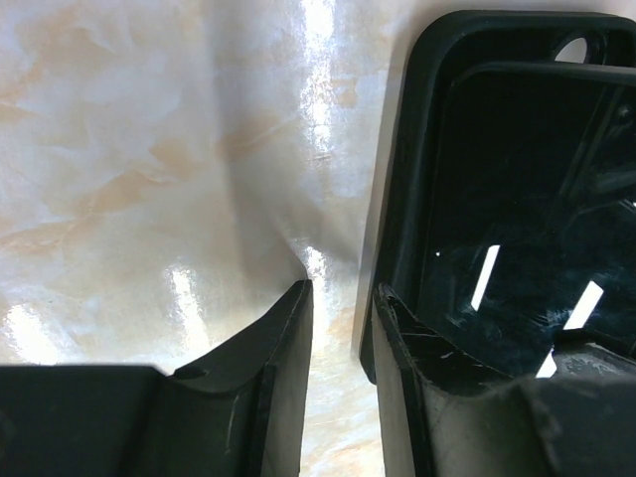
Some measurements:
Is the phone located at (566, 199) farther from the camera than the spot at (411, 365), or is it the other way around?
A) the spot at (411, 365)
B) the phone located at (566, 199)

B)

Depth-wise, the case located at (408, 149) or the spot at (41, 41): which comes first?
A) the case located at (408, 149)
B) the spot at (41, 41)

B)

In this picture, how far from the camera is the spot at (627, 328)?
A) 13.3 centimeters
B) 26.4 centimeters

A)

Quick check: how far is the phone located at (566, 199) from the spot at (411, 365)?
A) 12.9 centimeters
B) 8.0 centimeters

B)

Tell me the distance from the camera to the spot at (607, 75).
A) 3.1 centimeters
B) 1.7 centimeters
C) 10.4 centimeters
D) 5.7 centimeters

C)

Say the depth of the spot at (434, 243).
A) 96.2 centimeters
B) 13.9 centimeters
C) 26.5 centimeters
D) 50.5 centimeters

B)

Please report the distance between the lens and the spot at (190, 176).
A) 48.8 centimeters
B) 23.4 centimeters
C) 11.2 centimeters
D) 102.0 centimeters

C)

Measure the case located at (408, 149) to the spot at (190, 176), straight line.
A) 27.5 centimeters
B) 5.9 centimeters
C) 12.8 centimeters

B)

